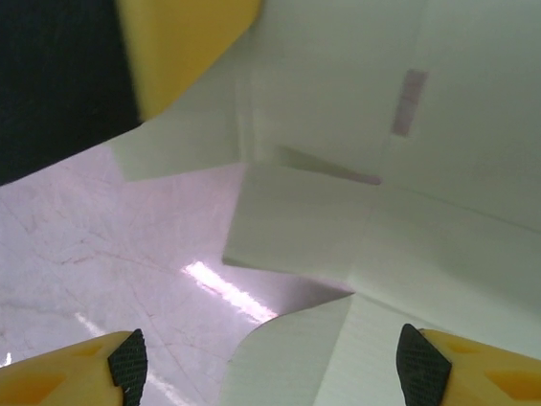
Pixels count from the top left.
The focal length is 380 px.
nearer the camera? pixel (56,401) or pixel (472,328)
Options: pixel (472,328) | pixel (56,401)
pixel (56,401)
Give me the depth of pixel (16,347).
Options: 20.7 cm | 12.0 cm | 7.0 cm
20.7 cm
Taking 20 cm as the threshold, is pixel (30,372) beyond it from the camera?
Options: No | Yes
No
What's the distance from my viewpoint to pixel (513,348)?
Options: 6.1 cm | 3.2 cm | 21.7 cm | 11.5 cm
11.5 cm
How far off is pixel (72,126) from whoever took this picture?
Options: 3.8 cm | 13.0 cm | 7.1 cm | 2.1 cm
7.1 cm
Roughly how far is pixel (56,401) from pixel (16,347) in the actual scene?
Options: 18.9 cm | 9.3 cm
18.9 cm
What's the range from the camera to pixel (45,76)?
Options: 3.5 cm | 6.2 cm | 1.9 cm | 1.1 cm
6.2 cm
